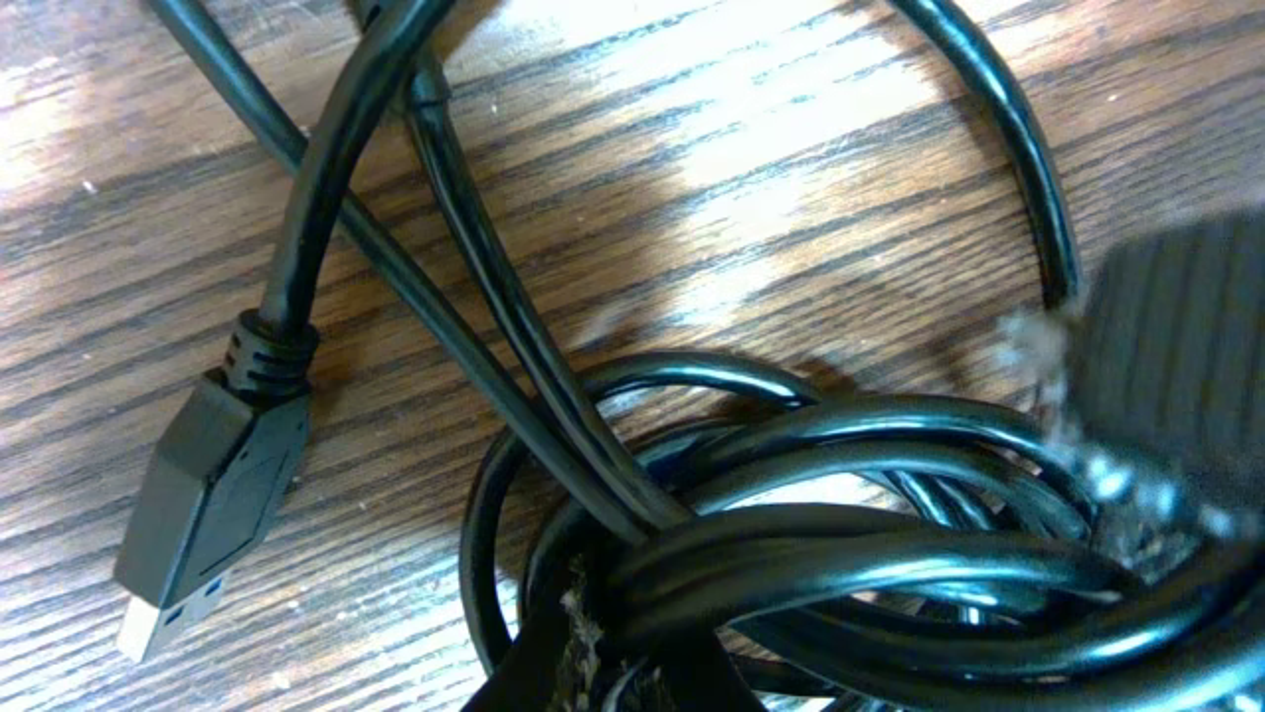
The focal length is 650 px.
true width of the plug at pixel 226,457: 17 mm.
